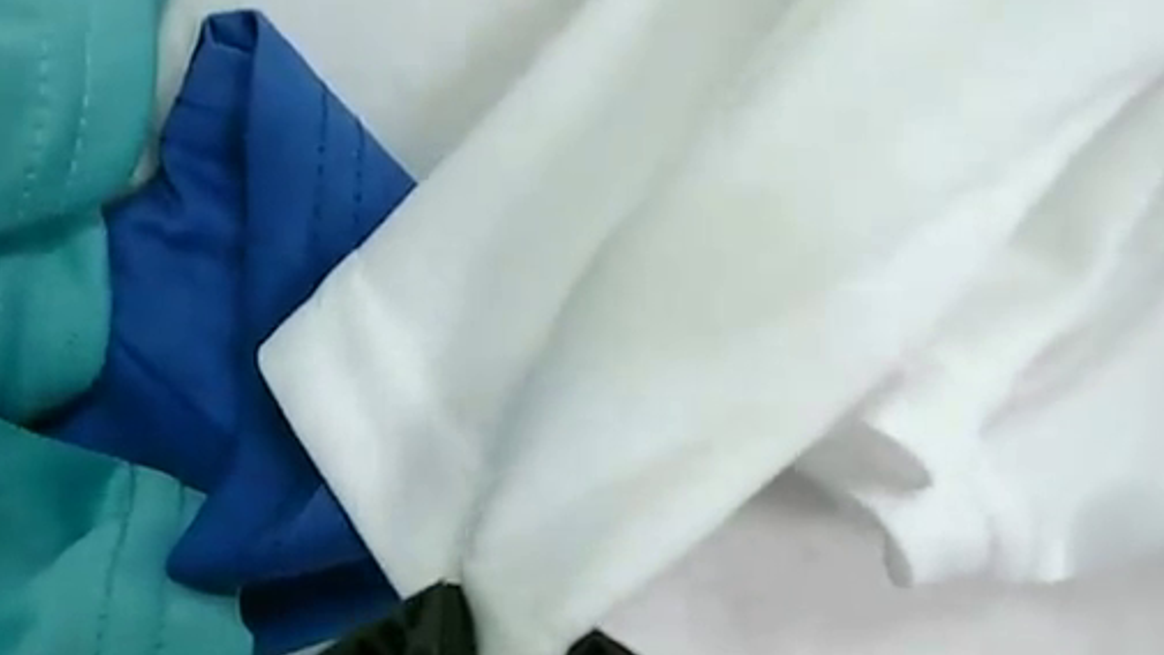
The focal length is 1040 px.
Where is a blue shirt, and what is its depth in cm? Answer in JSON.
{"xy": [266, 268], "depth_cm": 15.1}
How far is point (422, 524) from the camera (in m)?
0.138
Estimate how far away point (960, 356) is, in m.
0.138
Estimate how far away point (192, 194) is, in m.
0.156
